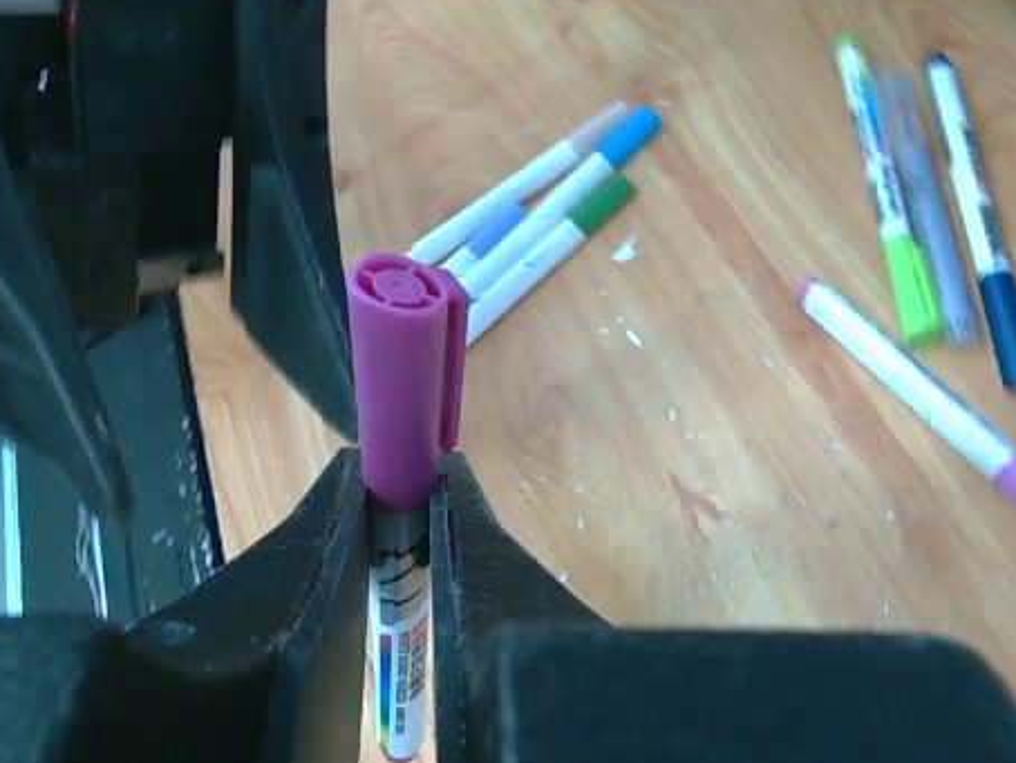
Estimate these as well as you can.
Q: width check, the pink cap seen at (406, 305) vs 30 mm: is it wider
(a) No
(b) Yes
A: (a) No
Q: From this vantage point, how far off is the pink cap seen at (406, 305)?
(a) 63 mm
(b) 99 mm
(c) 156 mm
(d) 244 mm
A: (b) 99 mm
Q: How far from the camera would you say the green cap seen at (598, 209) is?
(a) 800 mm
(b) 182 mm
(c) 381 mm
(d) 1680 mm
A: (c) 381 mm
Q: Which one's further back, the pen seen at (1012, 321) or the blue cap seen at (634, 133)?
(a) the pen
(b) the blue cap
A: (b) the blue cap
